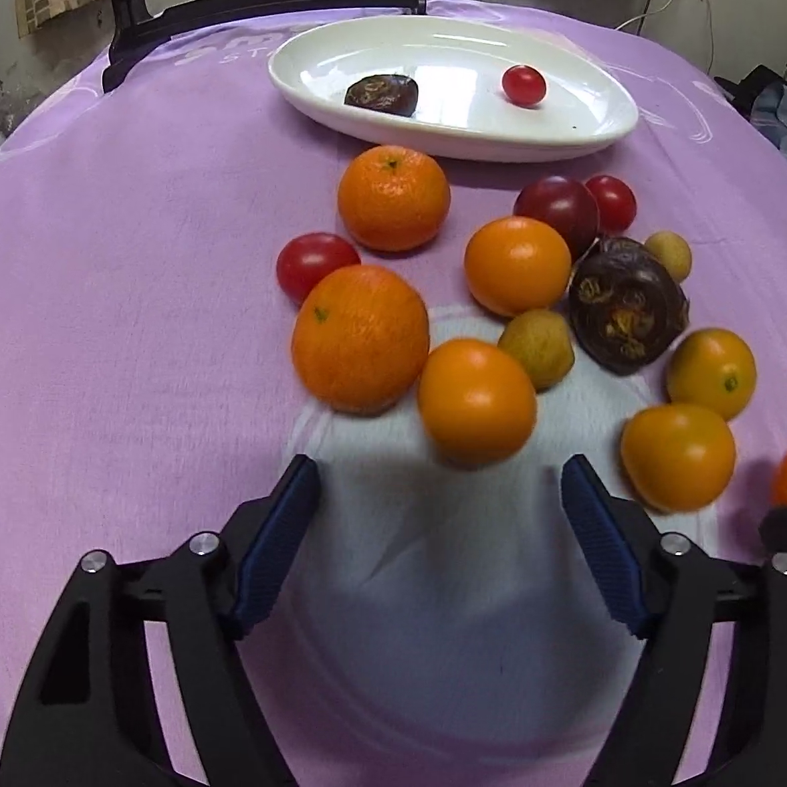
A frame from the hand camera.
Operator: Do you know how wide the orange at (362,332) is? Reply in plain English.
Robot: 3.9 centimeters
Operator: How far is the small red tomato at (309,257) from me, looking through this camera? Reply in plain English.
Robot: Somewhere near 13.3 centimeters.
